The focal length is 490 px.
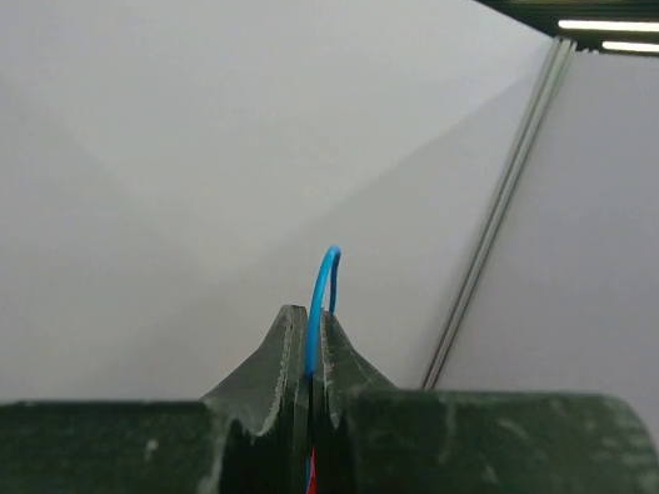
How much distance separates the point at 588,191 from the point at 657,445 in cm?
42.6

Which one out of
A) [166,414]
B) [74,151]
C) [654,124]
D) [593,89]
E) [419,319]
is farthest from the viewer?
[419,319]

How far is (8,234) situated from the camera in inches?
24.67

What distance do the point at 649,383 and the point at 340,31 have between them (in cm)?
72.3

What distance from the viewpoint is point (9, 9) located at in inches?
21.52

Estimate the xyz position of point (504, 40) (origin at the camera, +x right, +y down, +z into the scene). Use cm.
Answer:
(31.5, -37.2, 89.4)

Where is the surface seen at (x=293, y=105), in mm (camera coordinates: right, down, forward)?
(-56, -215, 752)

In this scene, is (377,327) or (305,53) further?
(377,327)

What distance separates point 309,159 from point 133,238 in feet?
0.978

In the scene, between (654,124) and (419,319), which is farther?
(419,319)

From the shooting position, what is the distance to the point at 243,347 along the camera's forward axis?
88.2 centimetres

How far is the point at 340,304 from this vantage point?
3.131ft

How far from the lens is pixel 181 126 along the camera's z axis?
684 mm

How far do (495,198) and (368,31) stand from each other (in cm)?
45.7

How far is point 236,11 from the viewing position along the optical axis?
664 mm

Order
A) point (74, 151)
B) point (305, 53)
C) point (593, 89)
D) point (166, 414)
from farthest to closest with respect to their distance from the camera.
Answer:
point (593, 89), point (305, 53), point (74, 151), point (166, 414)

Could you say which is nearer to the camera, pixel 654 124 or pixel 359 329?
pixel 654 124

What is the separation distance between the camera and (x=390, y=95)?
82.5cm

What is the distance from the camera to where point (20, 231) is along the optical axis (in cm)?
63.3

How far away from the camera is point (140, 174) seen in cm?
68.0

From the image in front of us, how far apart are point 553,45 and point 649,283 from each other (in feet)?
1.559

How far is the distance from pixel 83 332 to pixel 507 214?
32.24 inches

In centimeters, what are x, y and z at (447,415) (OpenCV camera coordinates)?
(0.8, 1.2, 3.3)
